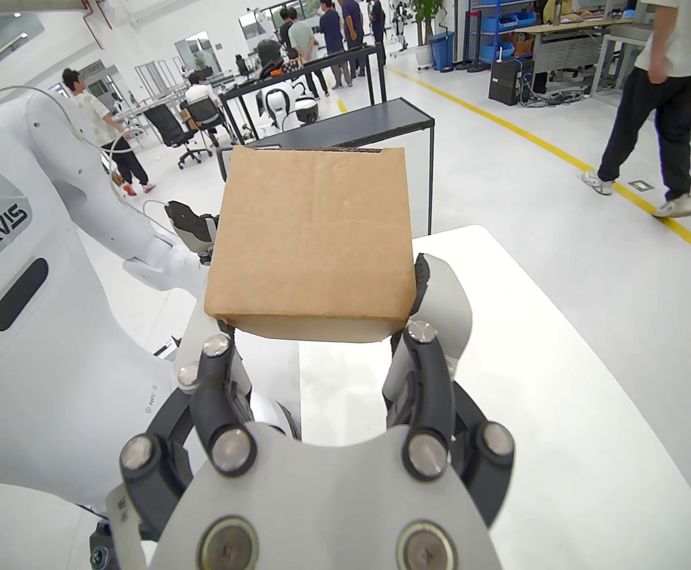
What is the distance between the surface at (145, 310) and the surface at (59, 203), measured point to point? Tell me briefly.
Around 230 centimeters, point to point.
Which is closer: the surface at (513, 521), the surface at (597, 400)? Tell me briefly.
Looks like the surface at (513, 521).
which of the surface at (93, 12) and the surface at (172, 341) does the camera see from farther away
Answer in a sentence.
The surface at (93, 12) sits farther back.
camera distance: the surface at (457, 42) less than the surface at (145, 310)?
no
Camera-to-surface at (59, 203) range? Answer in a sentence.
I'd say 25 centimeters.
